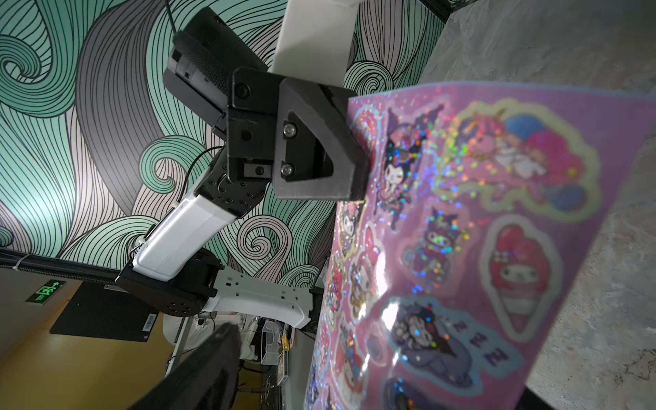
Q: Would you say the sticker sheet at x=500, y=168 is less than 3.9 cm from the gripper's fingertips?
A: no
